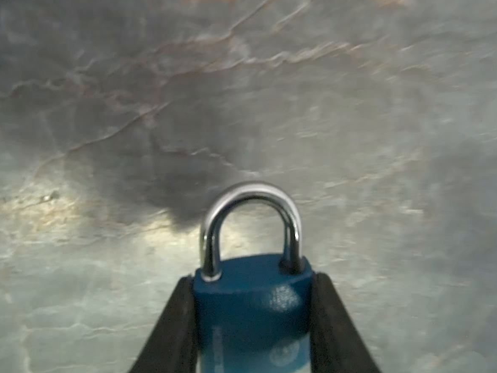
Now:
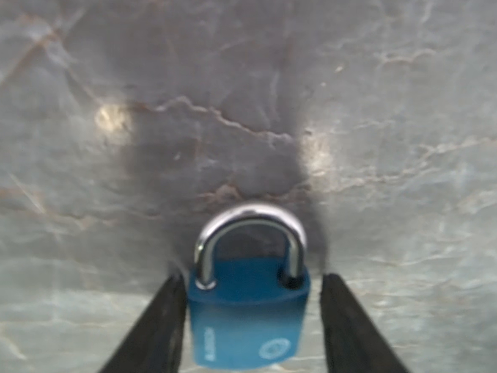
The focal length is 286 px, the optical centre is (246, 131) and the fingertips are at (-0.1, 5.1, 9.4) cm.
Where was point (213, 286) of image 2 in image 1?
[218, 278]
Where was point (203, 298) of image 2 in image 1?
[210, 289]
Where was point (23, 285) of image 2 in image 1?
[65, 286]
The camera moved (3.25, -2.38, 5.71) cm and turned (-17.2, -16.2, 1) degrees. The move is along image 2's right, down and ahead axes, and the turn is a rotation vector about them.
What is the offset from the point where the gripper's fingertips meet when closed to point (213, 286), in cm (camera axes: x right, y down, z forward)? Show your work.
In image 1: (218, 278)
Lens distortion: small
Without the rotation = (218, 278) rotated by (17.2, 16.2, -1) degrees = (301, 182)
Parallax in y = 182 - 286 = -104 px
Pixels from centre = 182 - 131 = 51 px
Depth = (focal length × move down - pixels from centre × move ahead) / parallax = (286 × (-2.38) - 51 × 5.71) / (-104) = (-680.68 - 291.21) / (-104) = -971.89 / (-104) = 9.3 cm
Right of the camera ≈ -1.1 cm
Down from the camera ≈ 4.7 cm
From the fingertips = (right, down, depth) - fingertips = (-1.1, 4.7, 9.3) - (-0.1, 5.1, 9.4) = (-1.0, -0.4, -0.1) cm
Between the fingers? yes
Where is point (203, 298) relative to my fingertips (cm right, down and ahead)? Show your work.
In image 1: (210, 289)
Lens distortion: small
Without the rotation = (210, 289) rotated by (17.2, 16.2, -1) degrees = (293, 190)
Parallax in y = 190 - 298 = -108 px
Pixels from centre = 190 - 131 = 59 px
Depth = (focal length × move down - pixels from centre × move ahead) / parallax = (286 × (-2.38) - 59 × 5.71) / (-108) = (-680.68 - 336.89) / (-108) = -1017.57 / (-108) = 9.4 cm
Right of the camera ≈ -1.4 cm
Down from the camera ≈ 5.1 cm
From the fingertips = (right, down, depth) - fingertips = (-1.4, 5.1, 9.4) - (-0.1, 5.1, 9.4) = (-1.3, 0.0, 0.0) cm
Between the fingers? yes
